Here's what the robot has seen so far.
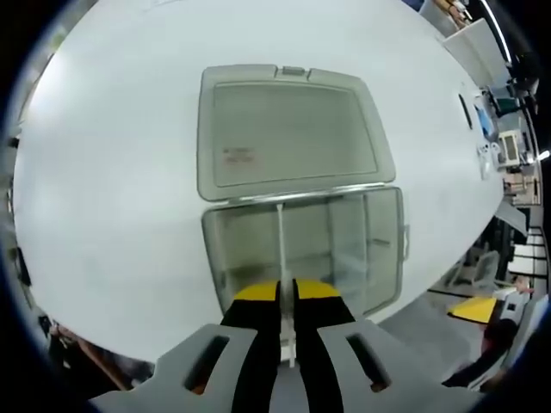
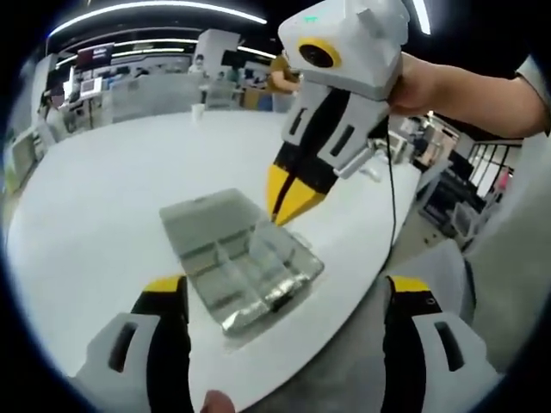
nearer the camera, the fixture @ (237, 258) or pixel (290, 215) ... Pixel (290, 215)
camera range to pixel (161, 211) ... 26.2cm
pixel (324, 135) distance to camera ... 14.3cm
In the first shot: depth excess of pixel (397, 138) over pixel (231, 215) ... 4.5cm
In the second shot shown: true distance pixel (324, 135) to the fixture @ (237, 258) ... 22.0cm
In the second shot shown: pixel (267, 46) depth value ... 365.4cm
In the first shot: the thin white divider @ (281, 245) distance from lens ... 16.1cm
